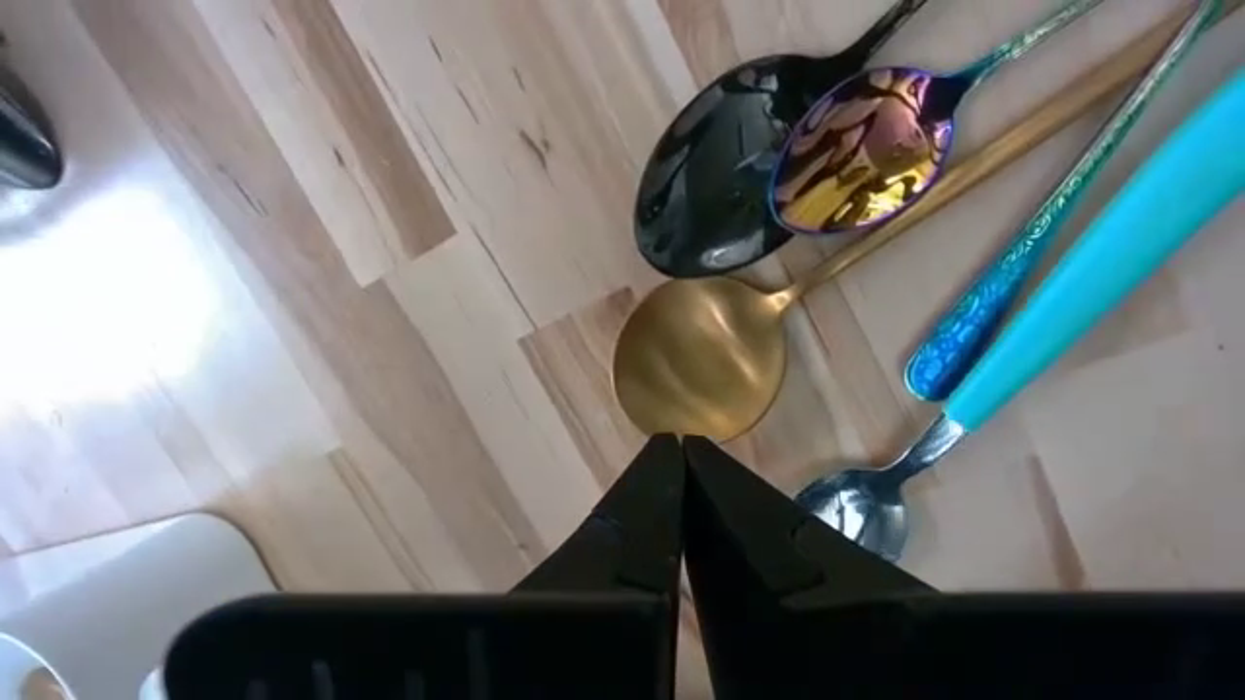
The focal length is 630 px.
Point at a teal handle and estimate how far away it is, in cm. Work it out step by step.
Location: (1119, 222)
Endpoints: (1086, 234), (1136, 283)
Size in pixels = √((1136 - 1086)² + (283 - 234)²) = 70 px
Physical size ≈ 1.8 cm
Depth = focal length · physical size / size in pixels = 630 · 1.8 / 70 = 16.2 cm
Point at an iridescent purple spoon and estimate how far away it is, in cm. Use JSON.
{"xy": [868, 144], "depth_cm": 16.5}
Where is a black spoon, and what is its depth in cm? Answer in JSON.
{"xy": [705, 185], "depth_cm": 17.5}
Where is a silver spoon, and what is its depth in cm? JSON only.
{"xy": [854, 510], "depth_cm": 20.3}
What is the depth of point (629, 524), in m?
0.071
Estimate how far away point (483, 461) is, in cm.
23.2
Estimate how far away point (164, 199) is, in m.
0.231
